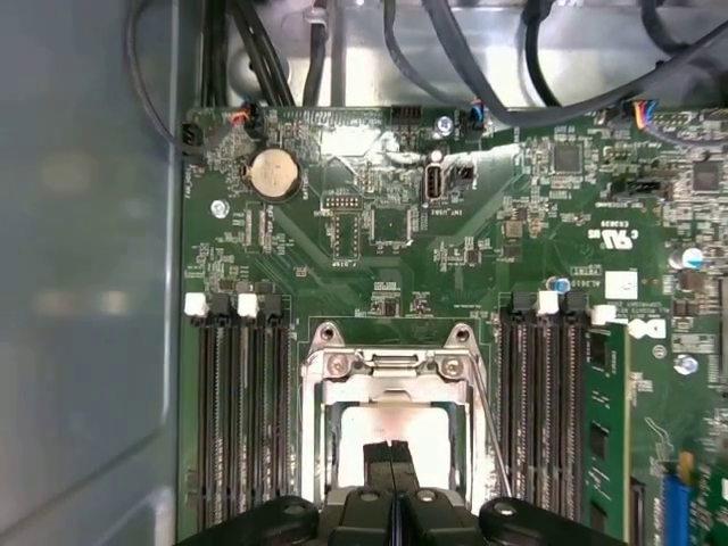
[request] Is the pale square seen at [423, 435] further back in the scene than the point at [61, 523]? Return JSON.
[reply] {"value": true}
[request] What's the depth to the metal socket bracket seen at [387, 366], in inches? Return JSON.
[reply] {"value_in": 7.2}
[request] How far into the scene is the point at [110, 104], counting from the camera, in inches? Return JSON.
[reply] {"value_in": 5.6}
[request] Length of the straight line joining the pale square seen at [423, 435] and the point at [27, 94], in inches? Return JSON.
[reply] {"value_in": 6.5}
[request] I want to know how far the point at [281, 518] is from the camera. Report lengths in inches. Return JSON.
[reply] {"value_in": 3.9}
